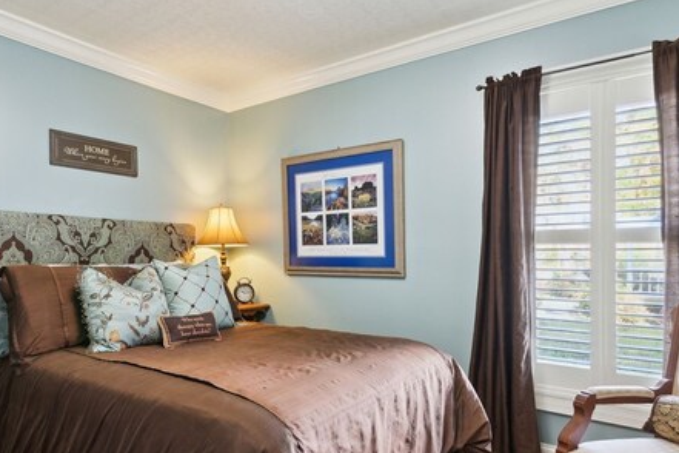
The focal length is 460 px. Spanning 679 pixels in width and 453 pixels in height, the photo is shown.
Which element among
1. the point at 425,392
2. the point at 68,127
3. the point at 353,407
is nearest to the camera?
the point at 353,407

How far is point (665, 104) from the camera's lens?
235cm

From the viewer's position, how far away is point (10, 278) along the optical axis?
6.86ft

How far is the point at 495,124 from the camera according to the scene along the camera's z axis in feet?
9.05

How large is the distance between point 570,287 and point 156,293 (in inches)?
87.9

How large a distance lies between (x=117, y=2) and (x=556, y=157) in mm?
2546

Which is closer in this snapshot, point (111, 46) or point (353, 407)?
point (353, 407)

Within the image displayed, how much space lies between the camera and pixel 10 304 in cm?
206

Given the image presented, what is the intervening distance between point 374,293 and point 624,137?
168 centimetres

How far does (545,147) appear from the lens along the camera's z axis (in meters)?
2.72

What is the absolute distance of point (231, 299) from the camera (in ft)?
9.63

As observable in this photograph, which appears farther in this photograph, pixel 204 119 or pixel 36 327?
pixel 204 119

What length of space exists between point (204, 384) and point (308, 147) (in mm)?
2372

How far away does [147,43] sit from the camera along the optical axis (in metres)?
2.96

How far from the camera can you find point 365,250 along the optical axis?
327 centimetres

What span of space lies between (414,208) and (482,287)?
689mm

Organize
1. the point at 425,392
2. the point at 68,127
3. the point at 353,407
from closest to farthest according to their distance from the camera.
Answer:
the point at 353,407, the point at 425,392, the point at 68,127

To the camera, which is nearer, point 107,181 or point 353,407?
point 353,407

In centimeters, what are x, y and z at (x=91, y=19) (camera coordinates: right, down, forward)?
(-144, -120, 264)

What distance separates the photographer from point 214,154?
3.90 metres

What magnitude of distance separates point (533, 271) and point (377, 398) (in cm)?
138

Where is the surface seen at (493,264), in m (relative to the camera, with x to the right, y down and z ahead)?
(0.86, 0.22, 2.68)

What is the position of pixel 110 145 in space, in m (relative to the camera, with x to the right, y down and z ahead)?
(-1.57, -0.55, 3.06)
